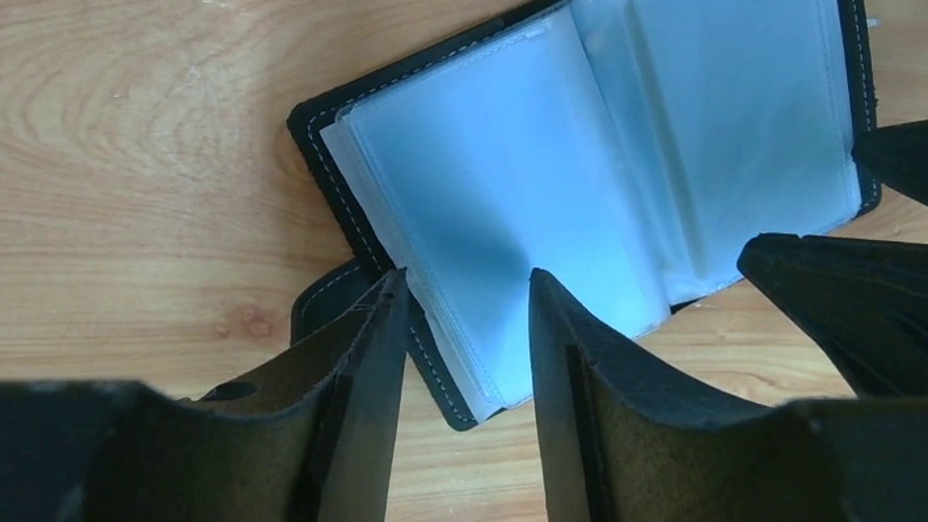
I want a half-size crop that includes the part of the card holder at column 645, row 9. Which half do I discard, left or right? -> left
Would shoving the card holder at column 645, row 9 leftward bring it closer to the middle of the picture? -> yes
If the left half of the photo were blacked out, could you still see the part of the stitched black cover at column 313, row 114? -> no
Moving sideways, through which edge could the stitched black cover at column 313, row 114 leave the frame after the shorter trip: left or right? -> left
